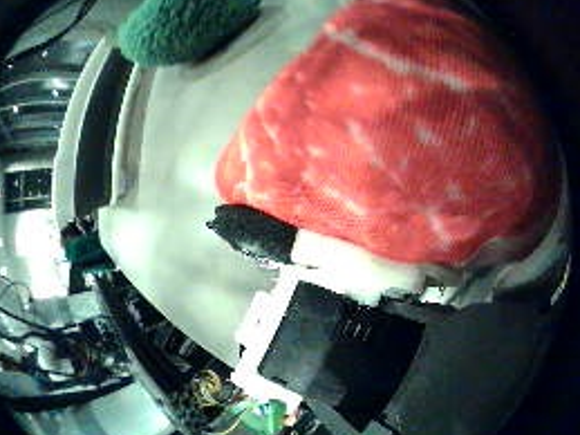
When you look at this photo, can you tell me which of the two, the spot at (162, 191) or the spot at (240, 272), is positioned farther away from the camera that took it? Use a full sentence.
Between the spot at (162, 191) and the spot at (240, 272), the more distant from the lens is the spot at (162, 191).
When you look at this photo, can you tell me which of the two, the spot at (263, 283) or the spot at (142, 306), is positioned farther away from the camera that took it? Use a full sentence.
Between the spot at (263, 283) and the spot at (142, 306), the more distant from the lens is the spot at (142, 306).
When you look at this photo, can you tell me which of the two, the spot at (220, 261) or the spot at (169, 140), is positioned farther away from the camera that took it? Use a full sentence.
Between the spot at (220, 261) and the spot at (169, 140), the more distant from the lens is the spot at (169, 140).
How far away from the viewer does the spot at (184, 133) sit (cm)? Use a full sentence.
The camera sees the spot at (184, 133) at a depth of 13.1 cm.
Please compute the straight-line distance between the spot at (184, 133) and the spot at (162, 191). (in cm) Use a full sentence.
The spot at (184, 133) and the spot at (162, 191) are 6.9 cm apart.
